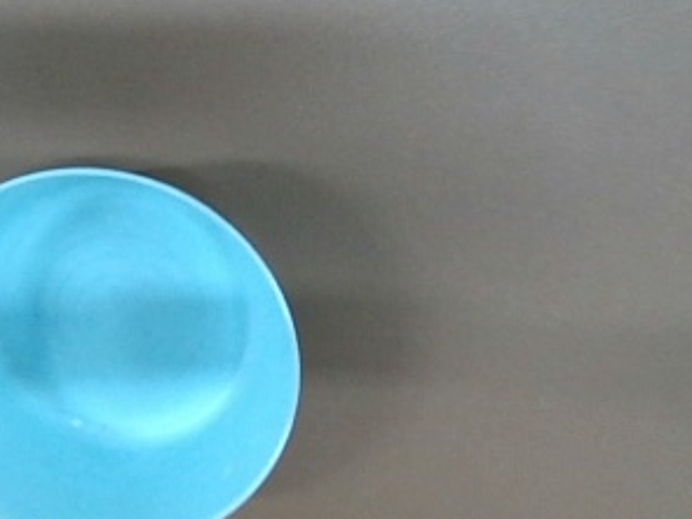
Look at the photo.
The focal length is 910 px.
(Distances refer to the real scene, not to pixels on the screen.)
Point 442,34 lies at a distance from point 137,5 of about 9.7cm.
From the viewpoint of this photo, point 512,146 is 30.1cm away.
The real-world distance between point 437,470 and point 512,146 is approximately 11.9cm.
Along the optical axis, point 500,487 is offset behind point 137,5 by 5.5cm.
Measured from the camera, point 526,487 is 33.7cm away.
